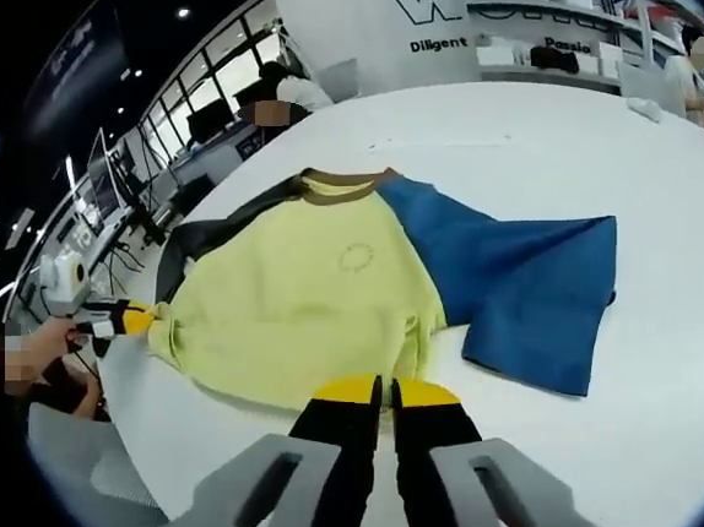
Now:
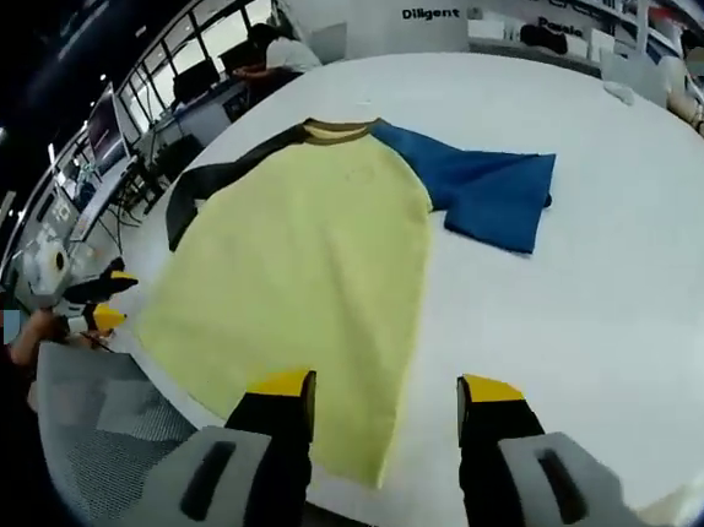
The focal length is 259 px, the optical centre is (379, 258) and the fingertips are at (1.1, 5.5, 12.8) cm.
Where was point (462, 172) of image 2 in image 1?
[495, 258]
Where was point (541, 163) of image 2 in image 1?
[600, 235]
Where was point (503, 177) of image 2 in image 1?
[551, 262]
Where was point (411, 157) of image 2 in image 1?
[421, 230]
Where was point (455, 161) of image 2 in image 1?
[485, 239]
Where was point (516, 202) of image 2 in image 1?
[569, 307]
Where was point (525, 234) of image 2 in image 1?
[577, 363]
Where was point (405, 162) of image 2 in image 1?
[412, 238]
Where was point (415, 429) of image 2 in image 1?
out of view
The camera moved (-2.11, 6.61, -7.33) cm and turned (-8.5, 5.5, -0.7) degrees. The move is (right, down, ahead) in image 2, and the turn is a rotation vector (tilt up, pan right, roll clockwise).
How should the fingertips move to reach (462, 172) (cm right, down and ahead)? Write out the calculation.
Same point in image 1: (495, 258)
Lens distortion: too large to triangulate
Depth by eye ≈ 25.8 cm
Right of the camera ≈ 9.0 cm
Down from the camera ≈ -9.3 cm
Offset = (right, down, depth) - fingertips = (9.0, -9.3, 25.8) - (1.1, 5.5, 12.8) = (7.9, -14.8, 13.0) cm
Would closing now pinch that exact spot? no
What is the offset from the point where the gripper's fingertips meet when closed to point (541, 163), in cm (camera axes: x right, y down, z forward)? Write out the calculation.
Same point in image 1: (600, 235)
Lens distortion: too large to triangulate
Depth by eye ≈ 23.0 cm
Right of the camera ≈ 17.8 cm
Down from the camera ≈ -10.4 cm
Offset = (right, down, depth) - fingertips = (17.8, -10.4, 23.0) - (1.1, 5.5, 12.8) = (16.7, -15.9, 10.2) cm
Would closing now pinch that exact spot? no
